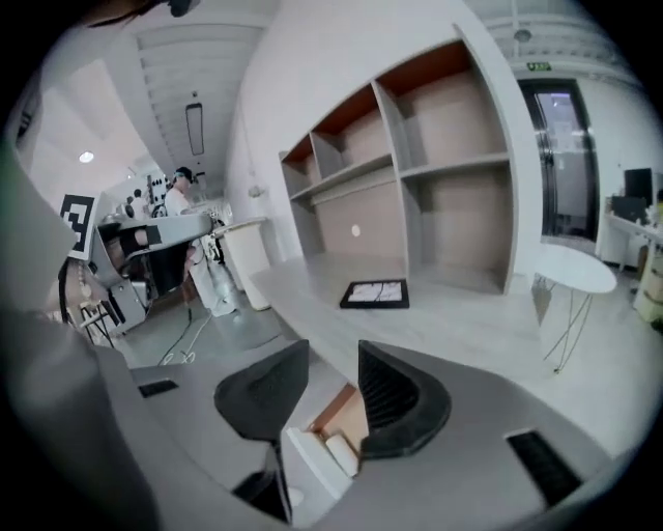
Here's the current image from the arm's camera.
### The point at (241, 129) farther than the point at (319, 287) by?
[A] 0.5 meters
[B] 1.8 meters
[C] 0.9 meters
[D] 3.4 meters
[C]

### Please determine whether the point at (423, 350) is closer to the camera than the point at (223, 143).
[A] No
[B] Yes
[B]

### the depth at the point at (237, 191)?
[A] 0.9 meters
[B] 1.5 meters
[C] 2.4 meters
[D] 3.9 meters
[C]

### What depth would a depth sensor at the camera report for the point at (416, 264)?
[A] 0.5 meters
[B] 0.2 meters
[A]

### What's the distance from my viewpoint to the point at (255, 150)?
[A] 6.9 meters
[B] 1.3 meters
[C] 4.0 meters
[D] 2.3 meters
[B]

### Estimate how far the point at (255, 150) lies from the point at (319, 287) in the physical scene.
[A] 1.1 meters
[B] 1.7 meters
[B]

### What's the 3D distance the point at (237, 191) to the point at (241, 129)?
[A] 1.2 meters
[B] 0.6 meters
[A]

